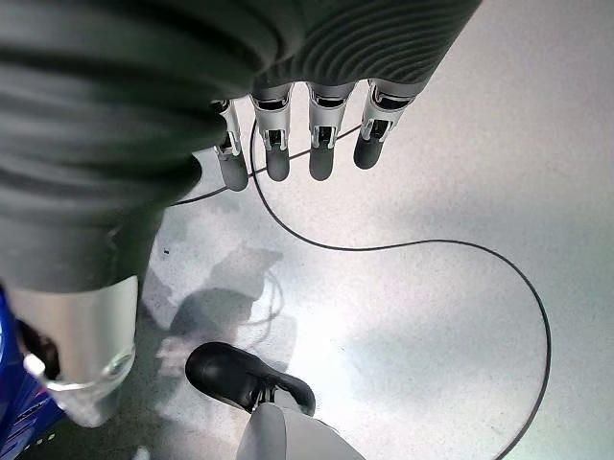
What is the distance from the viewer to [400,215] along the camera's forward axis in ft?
1.70

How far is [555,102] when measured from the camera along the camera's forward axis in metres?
0.60

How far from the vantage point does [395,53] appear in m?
0.07

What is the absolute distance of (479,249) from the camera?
20.31 inches

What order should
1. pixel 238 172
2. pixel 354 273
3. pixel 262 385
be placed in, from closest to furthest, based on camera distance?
pixel 238 172
pixel 262 385
pixel 354 273

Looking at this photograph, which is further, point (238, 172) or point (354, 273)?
point (354, 273)

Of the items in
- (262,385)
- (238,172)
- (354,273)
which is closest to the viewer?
(238,172)

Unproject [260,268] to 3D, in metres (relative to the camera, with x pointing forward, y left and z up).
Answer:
(0.479, 0.052, -0.038)

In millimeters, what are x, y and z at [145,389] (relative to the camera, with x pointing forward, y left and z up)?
(438, 212, -207)

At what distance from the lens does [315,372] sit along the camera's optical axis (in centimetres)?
45.3

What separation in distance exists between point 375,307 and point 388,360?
81 millimetres

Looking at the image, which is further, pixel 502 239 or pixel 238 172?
pixel 502 239

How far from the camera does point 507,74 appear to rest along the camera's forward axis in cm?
60.7

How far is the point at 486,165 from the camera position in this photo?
551 millimetres

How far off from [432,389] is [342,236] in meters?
0.27

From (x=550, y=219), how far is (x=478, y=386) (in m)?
0.32

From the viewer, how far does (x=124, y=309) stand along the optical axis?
0.07 m

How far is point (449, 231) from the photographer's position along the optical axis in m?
0.52

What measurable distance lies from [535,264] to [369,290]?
29.7cm

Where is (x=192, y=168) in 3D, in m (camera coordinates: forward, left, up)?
(0.065, 0.022, 0.017)

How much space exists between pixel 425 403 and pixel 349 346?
0.14m

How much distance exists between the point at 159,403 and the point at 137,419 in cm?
3.5

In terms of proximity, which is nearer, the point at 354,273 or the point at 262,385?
the point at 262,385
